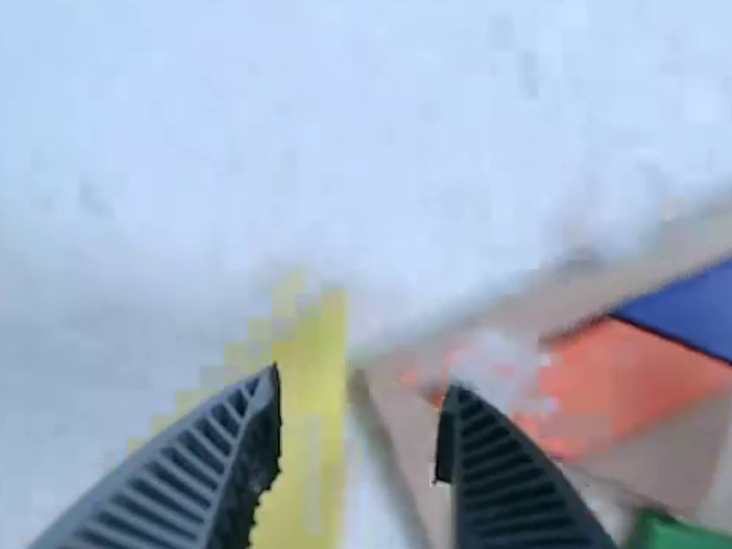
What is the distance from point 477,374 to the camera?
158mm

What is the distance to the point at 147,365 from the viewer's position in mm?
161

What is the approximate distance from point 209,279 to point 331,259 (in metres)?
0.029

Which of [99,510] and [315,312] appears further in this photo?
[315,312]

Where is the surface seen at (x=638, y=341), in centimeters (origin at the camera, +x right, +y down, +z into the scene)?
(6.0, 1.5, 15.9)

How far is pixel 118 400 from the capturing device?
161mm

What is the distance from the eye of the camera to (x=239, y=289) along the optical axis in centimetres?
16.1

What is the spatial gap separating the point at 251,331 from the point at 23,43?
0.274 ft

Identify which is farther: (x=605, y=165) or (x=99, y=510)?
(x=605, y=165)

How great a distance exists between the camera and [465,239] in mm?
163

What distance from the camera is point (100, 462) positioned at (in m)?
0.162

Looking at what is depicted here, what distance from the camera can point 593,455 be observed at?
161 mm

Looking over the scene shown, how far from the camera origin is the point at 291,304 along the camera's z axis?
0.161 meters

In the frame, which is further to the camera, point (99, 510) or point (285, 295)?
point (285, 295)

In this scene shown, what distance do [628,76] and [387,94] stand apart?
5.5 centimetres

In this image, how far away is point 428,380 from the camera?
0.517 ft

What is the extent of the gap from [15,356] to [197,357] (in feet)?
0.142

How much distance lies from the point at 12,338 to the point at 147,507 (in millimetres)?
86

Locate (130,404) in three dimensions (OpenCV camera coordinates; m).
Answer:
(-0.056, 0.031, 0.161)

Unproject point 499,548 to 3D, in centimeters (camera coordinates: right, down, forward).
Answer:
(1.7, 3.6, 9.3)

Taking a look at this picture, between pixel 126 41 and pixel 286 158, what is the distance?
0.045 metres
